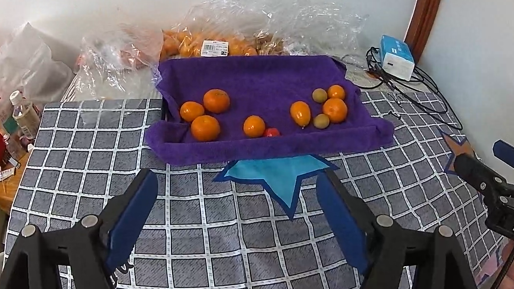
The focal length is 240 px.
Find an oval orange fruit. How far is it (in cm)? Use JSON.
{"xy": [300, 112], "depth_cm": 35.7}
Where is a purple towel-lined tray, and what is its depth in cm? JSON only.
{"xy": [272, 73], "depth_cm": 46.2}
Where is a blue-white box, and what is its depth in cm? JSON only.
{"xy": [397, 61], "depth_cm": 49.2}
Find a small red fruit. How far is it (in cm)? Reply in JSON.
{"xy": [272, 132], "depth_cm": 32.9}
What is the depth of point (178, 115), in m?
0.35
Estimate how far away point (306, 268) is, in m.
0.21
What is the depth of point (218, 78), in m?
0.44
